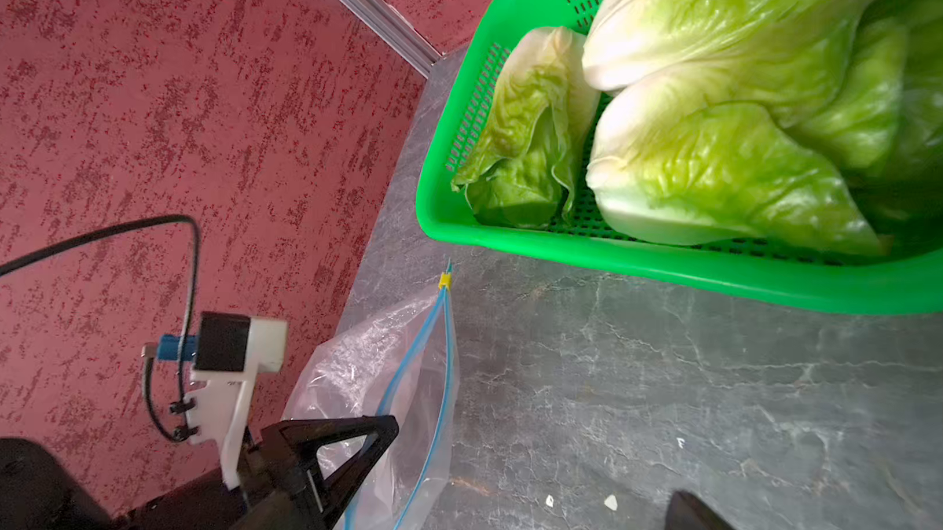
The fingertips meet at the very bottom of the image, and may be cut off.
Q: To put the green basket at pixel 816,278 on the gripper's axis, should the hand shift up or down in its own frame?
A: up
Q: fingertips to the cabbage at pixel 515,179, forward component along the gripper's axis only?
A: roughly 23.2 centimetres
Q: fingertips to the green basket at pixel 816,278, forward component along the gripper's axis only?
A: roughly 6.6 centimetres
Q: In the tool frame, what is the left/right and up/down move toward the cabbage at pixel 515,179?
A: right 3.0 centimetres and up 3.3 centimetres
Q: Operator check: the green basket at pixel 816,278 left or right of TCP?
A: right
